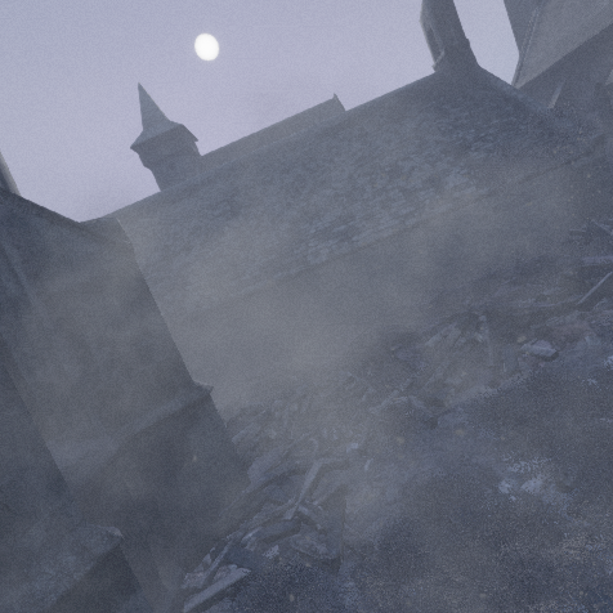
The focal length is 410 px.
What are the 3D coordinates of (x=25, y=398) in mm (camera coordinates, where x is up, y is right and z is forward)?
(-1131, -3498, 5330)

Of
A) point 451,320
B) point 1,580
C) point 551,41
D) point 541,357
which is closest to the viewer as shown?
point 1,580

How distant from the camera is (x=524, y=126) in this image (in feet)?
53.2

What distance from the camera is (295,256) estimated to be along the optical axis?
1617 centimetres

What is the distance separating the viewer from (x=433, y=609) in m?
4.12

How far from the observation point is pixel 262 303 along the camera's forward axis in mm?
16080

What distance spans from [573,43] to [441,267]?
13795mm

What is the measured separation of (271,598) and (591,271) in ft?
31.5

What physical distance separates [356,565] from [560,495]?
2.58m

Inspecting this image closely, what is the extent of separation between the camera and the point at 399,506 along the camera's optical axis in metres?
5.80

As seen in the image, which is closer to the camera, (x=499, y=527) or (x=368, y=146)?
(x=499, y=527)

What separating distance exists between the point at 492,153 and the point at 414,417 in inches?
513

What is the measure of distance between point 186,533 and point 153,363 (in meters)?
2.66

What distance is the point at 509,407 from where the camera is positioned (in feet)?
20.6

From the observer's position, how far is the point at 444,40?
19492 millimetres

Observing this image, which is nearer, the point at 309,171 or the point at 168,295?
the point at 168,295

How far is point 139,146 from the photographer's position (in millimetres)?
31603

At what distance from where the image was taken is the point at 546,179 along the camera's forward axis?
597 inches

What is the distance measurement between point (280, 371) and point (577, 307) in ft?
26.8

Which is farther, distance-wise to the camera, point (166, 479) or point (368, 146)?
point (368, 146)

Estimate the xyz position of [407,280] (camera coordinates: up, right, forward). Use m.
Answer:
(1.07, 3.97, 15.87)

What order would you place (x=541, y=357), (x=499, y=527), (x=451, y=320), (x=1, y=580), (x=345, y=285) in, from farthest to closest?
(x=345, y=285) > (x=451, y=320) > (x=541, y=357) > (x=499, y=527) > (x=1, y=580)

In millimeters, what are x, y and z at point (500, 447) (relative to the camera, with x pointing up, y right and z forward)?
(-2010, 2798, 5916)
